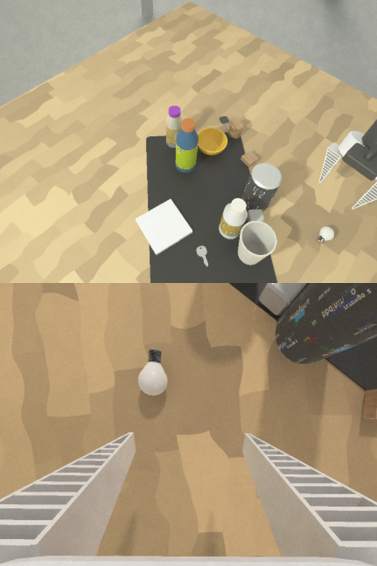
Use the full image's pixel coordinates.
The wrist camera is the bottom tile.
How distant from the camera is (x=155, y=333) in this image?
0.214 metres

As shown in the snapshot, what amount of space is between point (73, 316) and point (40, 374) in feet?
0.248

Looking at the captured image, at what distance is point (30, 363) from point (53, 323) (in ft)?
0.175

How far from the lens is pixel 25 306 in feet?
0.701

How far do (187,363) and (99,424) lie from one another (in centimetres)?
12.4

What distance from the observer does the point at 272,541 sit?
0.226 m

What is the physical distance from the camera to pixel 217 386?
216 mm

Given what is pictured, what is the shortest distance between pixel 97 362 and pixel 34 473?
0.493 ft

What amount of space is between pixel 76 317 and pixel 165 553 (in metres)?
0.293

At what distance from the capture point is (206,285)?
21.0cm

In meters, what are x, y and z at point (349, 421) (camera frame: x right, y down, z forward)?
(0.186, -0.003, 0.216)

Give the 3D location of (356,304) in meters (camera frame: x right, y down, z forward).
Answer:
(0.102, -0.073, 0.113)

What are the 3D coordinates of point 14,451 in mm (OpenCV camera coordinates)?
(-203, 32, 223)

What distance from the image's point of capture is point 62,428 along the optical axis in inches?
8.70

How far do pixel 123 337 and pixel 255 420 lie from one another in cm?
17.7

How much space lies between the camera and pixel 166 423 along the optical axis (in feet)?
0.719

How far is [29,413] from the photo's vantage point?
0.221 metres

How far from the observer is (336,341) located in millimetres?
147
